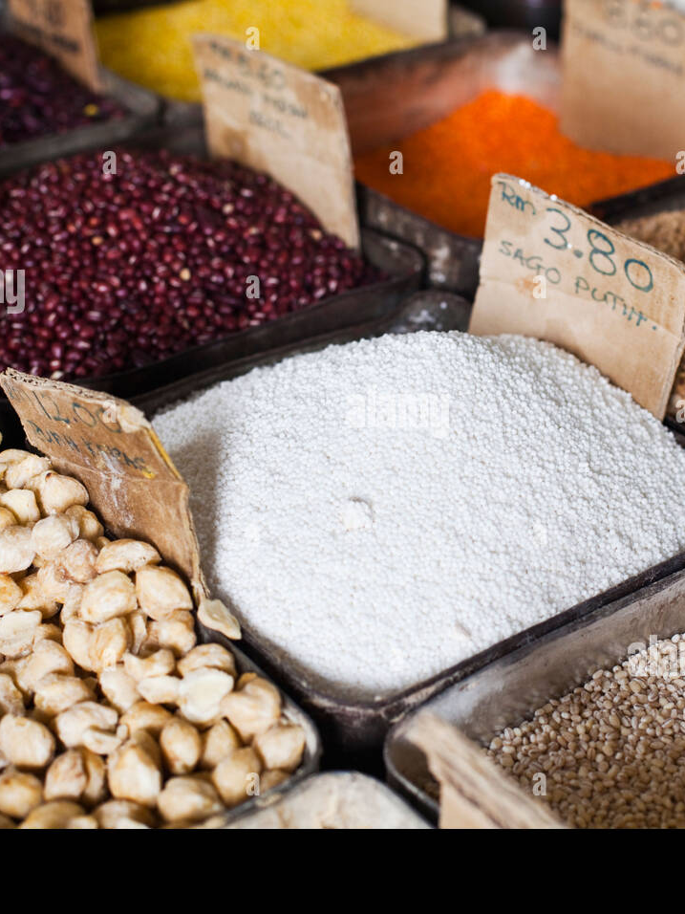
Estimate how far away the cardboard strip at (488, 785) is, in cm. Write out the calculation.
Edges: (420, 713), (550, 828)
True size: about 5.8 cm
Size in pixels = sqrt((550 - 420)^2 + (828 - 713)^2) = 174 px
Focal length: about 1400 px
Distance from the camera = focal length * true size / size in pixels = 1400 * 5.8 / 174 = 46.7 cm
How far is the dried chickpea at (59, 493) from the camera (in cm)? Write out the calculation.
Edges: (37, 494), (88, 494)
True size: about 2.2 cm
Size in pixels = 88 - 37 = 51 px
Distance from the camera = focal length * true size / size in pixels = 1400 * 2.2 / 51 = 60.4 cm
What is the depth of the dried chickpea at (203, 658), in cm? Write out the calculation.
Edges: (177, 664), (235, 666)
True size: about 2.3 cm
Size in pixels = sqrt((235 - 177)^2 + (666 - 664)^2) = 58 px
Distance from the camera = focal length * true size / size in pixels = 1400 * 2.3 / 58 = 55.5 cm
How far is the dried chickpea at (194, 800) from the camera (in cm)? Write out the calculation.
Edges: (157, 805), (223, 805)
True size: about 2.4 cm
Size in pixels = 223 - 157 = 66 px
Distance from the camera = focal length * true size / size in pixels = 1400 * 2.4 / 66 = 50.9 cm
